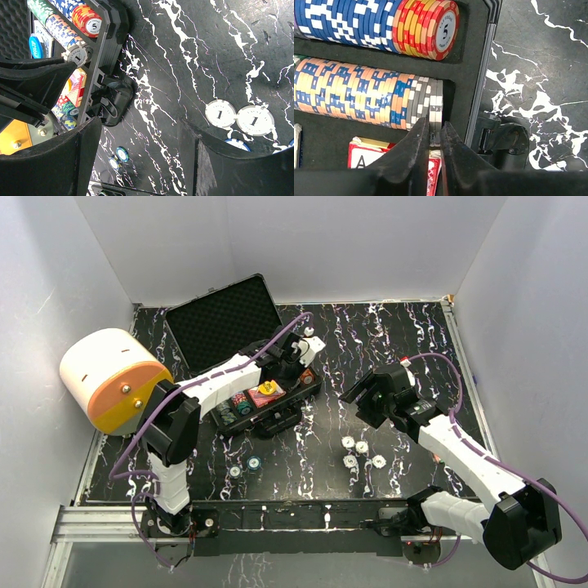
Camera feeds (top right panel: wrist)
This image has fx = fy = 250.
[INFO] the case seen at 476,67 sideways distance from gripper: 2.7 cm right
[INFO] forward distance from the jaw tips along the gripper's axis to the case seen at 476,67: 3.6 cm
